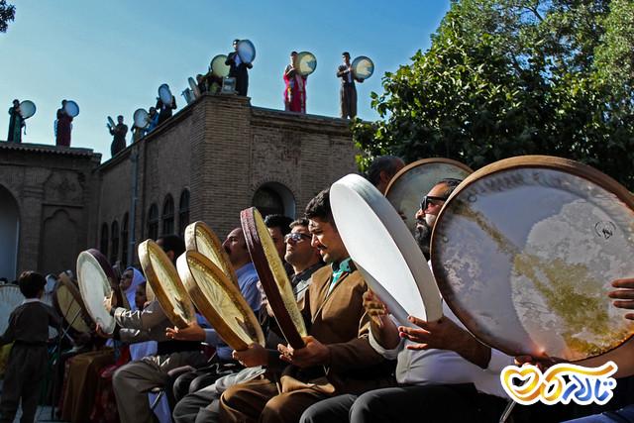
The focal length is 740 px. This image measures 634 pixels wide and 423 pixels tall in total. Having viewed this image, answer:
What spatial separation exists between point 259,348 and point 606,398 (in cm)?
185

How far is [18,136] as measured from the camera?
24453 mm

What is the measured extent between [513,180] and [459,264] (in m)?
0.32

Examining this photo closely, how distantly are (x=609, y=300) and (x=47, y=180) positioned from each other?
2467 cm

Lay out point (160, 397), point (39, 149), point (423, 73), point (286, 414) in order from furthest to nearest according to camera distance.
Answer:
point (39, 149) → point (423, 73) → point (160, 397) → point (286, 414)

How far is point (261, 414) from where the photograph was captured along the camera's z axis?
3650mm

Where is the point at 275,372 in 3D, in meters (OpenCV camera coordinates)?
(-0.22, 0.86, 3.95)

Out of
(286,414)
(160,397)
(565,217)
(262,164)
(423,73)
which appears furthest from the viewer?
(262,164)

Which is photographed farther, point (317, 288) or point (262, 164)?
point (262, 164)

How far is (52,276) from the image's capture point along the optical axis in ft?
43.3

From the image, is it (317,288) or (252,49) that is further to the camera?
(252,49)

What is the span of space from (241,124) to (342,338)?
13198mm

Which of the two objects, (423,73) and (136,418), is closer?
(136,418)

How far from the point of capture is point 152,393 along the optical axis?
5562 millimetres

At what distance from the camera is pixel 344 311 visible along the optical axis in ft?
12.0

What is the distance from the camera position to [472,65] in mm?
10172

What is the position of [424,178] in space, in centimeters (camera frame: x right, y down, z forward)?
(60, -18, 415)

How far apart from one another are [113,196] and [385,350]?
2126cm

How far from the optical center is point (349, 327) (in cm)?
365

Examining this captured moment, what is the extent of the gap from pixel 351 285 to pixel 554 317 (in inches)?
67.4

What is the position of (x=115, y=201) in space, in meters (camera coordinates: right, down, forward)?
(-6.22, -0.31, 23.00)

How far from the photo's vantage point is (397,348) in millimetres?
3100

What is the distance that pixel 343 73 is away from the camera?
19.0 metres
